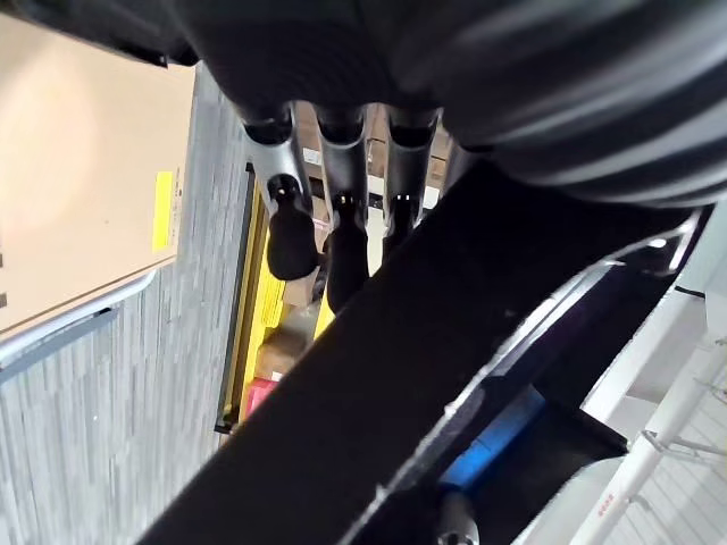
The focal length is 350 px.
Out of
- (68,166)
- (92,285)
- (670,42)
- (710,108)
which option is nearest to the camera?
(670,42)

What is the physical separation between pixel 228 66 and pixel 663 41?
0.273ft

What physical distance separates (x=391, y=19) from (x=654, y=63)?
0.158ft

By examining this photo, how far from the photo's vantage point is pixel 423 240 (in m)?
0.077

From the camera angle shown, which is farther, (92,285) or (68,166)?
(92,285)

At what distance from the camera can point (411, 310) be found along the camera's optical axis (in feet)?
0.231

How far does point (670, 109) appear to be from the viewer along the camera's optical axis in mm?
78

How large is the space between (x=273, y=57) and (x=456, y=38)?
3.7cm

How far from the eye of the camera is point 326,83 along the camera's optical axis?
0.077m

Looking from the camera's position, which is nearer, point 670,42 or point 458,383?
point 670,42

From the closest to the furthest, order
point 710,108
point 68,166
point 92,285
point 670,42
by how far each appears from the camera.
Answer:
point 670,42, point 710,108, point 68,166, point 92,285

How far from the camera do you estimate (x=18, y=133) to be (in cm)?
25.1

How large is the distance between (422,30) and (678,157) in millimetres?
67

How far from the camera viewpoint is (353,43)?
0.222 ft

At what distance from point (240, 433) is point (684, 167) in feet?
0.436

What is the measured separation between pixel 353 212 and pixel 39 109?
0.296 metres

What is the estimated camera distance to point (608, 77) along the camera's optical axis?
6.6cm

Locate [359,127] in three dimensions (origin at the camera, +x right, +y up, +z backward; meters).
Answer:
(-0.004, 0.054, -0.114)

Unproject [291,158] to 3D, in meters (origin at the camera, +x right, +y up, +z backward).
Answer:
(-0.028, 0.046, -0.120)

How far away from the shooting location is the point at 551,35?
6.1 cm

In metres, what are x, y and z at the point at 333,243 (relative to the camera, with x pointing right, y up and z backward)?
(-0.015, 0.019, -0.132)

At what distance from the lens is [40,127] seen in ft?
0.878

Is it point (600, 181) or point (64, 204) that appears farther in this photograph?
point (64, 204)
